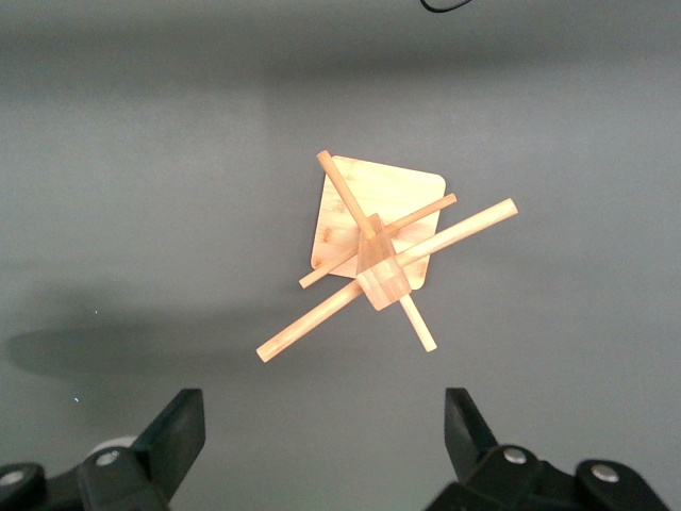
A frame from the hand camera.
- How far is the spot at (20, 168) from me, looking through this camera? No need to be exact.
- 59 centimetres.
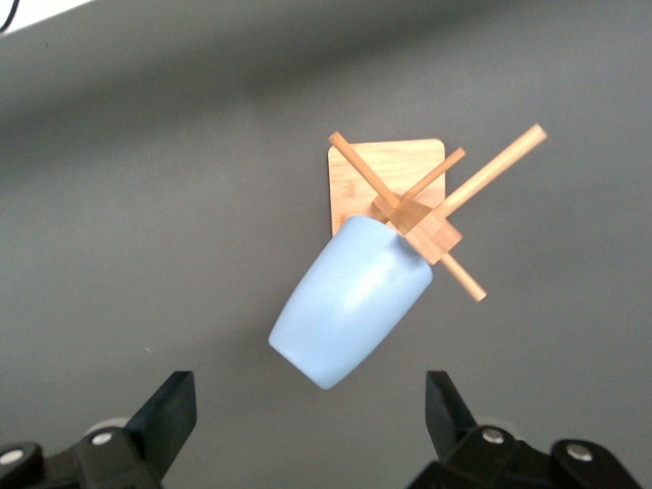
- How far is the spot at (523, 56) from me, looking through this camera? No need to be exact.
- 53 centimetres.
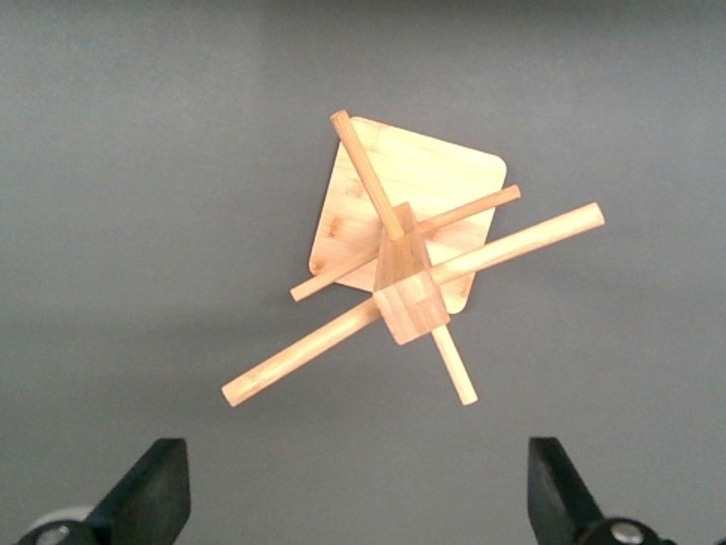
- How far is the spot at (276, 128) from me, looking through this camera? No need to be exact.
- 57 centimetres.
